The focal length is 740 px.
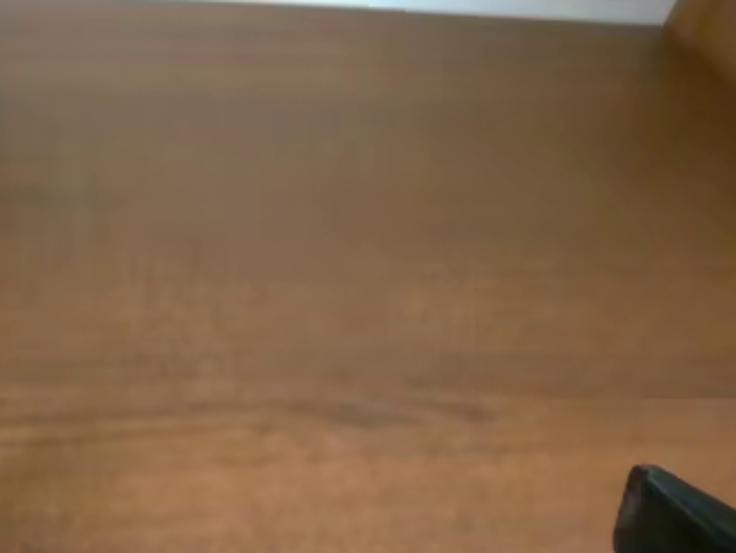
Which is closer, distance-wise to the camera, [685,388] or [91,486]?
[91,486]

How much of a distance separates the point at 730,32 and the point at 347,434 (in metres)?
0.59

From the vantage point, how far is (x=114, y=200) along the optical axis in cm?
38.3

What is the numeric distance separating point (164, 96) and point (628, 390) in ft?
1.06

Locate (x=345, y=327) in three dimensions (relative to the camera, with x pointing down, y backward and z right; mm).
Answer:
(24, -355, -12)

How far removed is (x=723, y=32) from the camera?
711 millimetres

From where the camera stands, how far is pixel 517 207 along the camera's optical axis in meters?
0.46

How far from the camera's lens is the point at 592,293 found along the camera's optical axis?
0.42 metres

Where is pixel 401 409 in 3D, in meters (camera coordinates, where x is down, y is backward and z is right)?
(0.057, -0.328, 0.013)

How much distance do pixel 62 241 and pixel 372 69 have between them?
0.966ft

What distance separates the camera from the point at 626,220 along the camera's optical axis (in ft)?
1.57

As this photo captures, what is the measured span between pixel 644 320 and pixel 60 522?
30.3 cm

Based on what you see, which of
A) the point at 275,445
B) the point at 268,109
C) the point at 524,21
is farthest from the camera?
the point at 524,21

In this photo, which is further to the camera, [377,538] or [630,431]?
[630,431]

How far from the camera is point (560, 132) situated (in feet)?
1.79

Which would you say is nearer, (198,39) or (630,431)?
(630,431)

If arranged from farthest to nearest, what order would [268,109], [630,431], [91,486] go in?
[268,109], [630,431], [91,486]

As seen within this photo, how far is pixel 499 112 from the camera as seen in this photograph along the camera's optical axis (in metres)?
0.55

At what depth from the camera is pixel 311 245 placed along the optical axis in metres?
0.39

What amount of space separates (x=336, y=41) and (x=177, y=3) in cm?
13.4

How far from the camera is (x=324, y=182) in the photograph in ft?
1.44

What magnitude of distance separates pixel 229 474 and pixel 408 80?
14.30 inches

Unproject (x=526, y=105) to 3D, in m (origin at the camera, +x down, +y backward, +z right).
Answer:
(-0.129, -0.568, 0.116)
